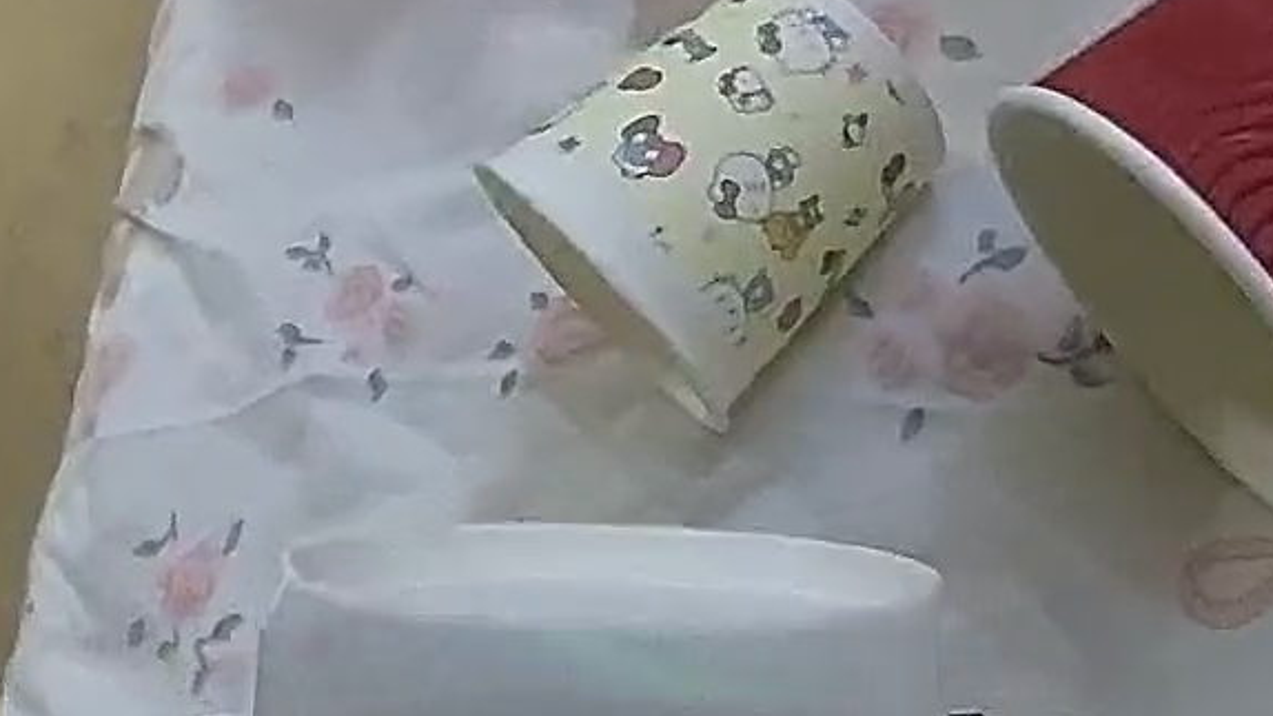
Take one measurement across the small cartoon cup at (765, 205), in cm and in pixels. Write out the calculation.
Real size ≈ 5.7 cm
Endpoints: (630, 61), (844, 289)
Apparent size = √((844 − 630)² + (289 − 61)²) = 313 px
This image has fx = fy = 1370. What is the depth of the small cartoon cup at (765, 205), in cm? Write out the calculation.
Distance = focal length × real size ÷ apparent size = 1370 × 5.7 ÷ 313 = 24.9 cm
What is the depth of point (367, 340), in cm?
34.7
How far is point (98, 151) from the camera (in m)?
1.507
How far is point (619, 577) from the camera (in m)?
0.092
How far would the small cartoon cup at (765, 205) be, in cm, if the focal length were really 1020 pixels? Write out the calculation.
Distance = focal length × real size ÷ apparent size = 1020 × 5.7 ÷ 313 = 18.6 cm
